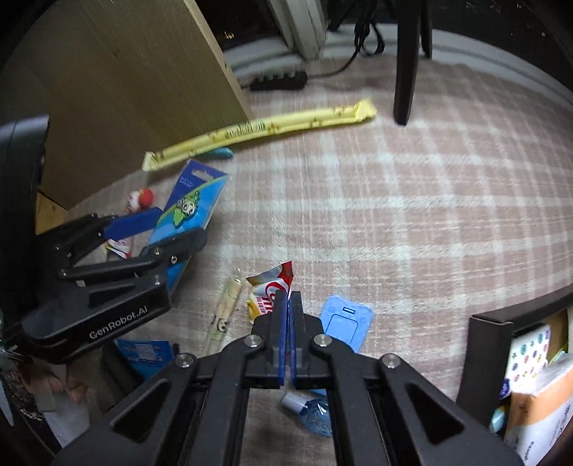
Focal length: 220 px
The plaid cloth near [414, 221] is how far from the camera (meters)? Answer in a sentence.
I'd say 0.178 m.
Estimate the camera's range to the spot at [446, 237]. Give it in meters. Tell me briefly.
Roughly 0.166 m from the viewpoint.
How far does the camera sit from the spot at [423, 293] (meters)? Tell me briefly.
0.162 m, roughly.
